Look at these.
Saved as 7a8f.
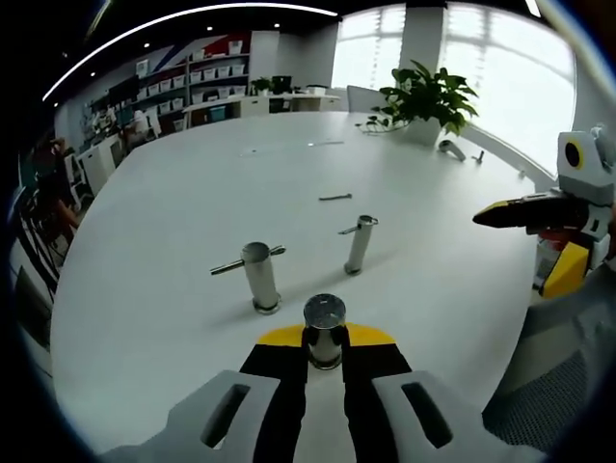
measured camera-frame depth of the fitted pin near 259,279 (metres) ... 0.135
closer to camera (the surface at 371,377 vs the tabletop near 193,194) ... surface at 371,377
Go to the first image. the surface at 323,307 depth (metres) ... 0.093
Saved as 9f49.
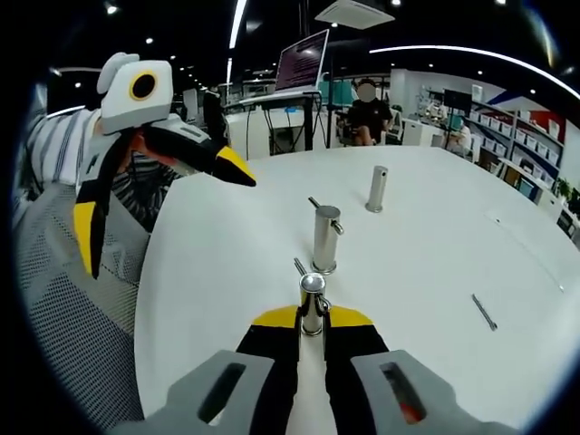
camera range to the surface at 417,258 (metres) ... 0.188
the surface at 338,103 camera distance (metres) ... 1.554
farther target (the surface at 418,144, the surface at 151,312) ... surface at 418,144
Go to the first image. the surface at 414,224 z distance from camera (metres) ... 0.269
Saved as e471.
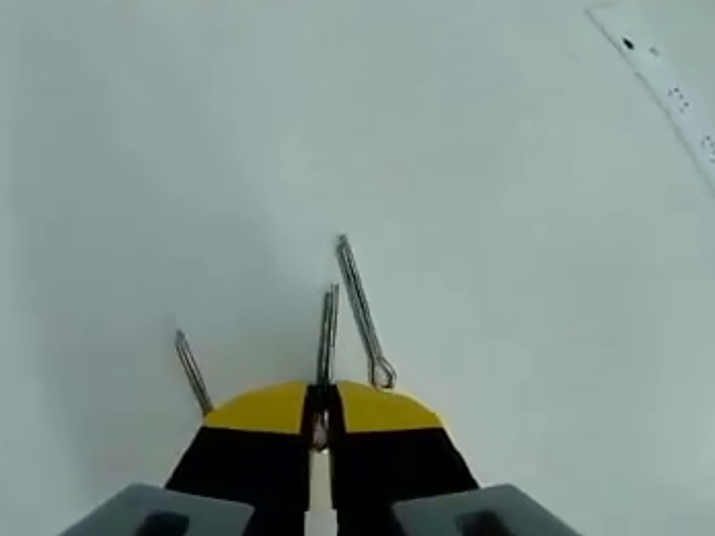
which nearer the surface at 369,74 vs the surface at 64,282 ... surface at 64,282
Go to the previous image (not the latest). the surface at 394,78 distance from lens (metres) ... 4.108
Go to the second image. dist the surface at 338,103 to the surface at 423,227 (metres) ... 1.743
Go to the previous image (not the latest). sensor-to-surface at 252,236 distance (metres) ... 0.225
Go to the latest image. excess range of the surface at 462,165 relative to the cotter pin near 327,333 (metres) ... 0.030
